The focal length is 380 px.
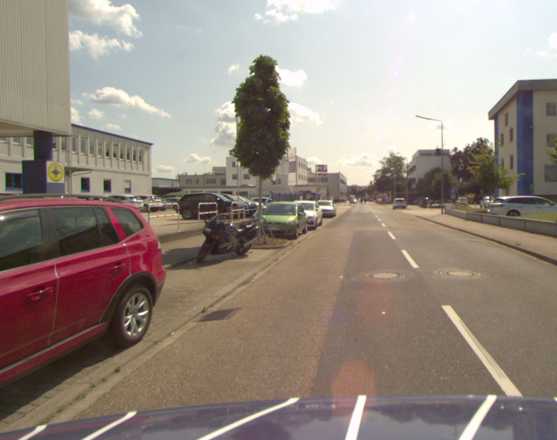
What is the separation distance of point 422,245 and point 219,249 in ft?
17.5

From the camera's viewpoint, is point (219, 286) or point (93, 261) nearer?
point (93, 261)

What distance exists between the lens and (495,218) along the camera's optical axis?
55.3 feet

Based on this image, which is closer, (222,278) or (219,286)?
(219,286)

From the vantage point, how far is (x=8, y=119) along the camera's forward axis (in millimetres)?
14727

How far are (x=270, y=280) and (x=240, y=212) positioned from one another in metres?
15.0

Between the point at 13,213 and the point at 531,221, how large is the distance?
15.9 metres

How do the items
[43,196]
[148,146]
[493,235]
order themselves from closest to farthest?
1. [493,235]
2. [43,196]
3. [148,146]

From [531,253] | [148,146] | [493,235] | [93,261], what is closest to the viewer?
[93,261]

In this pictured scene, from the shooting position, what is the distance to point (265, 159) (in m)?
12.5

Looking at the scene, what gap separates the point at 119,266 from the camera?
458cm

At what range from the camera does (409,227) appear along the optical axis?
50.3 ft

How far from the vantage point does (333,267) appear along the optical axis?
9437 mm

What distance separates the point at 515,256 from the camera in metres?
8.01

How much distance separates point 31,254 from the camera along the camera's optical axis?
3.69 meters

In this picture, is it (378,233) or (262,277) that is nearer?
(262,277)

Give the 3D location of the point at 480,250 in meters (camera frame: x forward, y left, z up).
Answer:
(8.85, -5.11, -0.79)

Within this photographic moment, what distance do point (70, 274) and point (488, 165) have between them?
2595 cm

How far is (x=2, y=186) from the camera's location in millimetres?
31523

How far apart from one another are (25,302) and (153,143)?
157 feet

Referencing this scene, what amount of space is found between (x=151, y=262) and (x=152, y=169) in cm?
4585

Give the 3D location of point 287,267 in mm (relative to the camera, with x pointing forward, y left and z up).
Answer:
(10118, -351, -1207)

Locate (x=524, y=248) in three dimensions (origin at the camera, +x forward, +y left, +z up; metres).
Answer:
(9.09, -6.55, -0.77)
